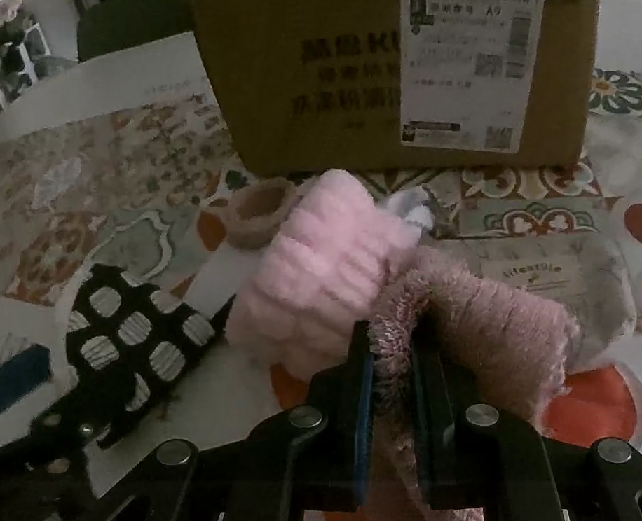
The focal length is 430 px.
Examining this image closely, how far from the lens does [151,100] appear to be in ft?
1.604

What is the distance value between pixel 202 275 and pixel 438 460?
0.686ft

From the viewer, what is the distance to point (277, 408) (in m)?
0.187

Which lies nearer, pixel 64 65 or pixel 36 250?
pixel 36 250

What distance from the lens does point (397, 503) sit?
114 millimetres

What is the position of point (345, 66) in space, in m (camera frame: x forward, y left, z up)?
(0.226, -0.012, 0.108)

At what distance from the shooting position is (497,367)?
11.3cm

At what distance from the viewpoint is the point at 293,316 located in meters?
0.157

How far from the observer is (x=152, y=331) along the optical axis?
0.204 meters

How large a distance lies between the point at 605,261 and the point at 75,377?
0.830ft

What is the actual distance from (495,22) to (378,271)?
14.3 centimetres

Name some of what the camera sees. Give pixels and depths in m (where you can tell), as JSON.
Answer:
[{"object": "printed pouch", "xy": [553, 275], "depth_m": 0.179}, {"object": "small beige fabric ring", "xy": [261, 212]}, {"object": "fuzzy dusty-pink cloth", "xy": [490, 317], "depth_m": 0.109}, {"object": "cardboard box", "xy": [399, 44], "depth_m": 0.207}]

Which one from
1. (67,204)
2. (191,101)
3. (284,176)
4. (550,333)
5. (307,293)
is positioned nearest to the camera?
(550,333)

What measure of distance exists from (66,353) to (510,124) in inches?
10.57

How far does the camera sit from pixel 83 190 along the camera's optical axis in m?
0.379

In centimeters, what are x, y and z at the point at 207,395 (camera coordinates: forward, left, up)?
(20.4, 5.8, -6.7)

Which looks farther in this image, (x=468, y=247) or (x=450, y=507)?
(x=468, y=247)

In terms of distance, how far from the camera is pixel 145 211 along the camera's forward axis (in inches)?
12.71
